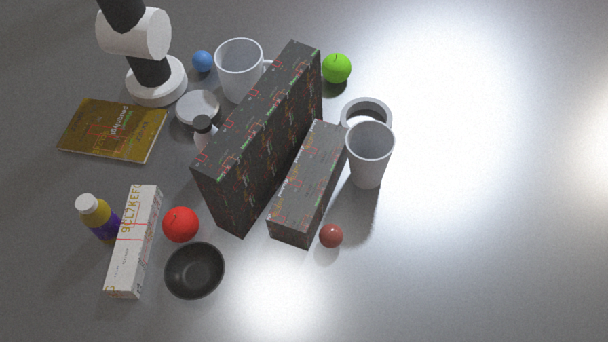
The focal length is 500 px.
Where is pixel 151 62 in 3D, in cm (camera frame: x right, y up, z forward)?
(-28.2, 20.1, 91.7)

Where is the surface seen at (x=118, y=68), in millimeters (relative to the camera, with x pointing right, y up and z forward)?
(-393, 218, 1049)

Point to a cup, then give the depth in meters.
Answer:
(369,146), 0.853 meters

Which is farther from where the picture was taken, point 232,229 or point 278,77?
point 232,229

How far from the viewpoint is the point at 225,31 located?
108.9cm

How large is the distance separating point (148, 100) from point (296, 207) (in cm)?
39.8

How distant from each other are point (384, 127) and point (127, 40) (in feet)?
1.52

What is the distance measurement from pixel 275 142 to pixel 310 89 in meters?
0.11

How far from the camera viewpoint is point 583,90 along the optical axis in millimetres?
950

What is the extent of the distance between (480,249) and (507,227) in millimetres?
63

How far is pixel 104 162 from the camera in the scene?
92.4 cm

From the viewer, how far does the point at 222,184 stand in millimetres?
671

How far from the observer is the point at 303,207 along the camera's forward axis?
0.77m

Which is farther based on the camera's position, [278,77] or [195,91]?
[195,91]

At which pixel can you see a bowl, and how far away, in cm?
(194, 271), 79.8 cm

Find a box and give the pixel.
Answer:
(309, 186)

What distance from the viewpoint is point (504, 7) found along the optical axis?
3.546ft

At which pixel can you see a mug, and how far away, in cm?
(238,61), 99.7 cm

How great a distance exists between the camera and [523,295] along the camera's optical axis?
753mm

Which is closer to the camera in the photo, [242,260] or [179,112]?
[242,260]

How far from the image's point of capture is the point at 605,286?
0.75m
